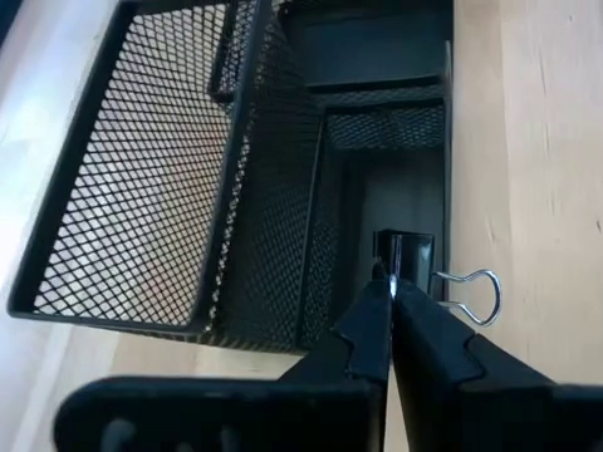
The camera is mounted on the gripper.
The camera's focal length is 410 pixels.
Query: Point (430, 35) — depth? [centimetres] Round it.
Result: 22 cm.
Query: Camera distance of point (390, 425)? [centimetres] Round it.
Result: 16 cm.
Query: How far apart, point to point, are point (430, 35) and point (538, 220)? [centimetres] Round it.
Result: 12 cm.
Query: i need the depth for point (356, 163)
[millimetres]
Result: 207 mm.
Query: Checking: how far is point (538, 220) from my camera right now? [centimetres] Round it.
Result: 17 cm.
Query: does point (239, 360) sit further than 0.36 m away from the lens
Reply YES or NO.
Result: NO.
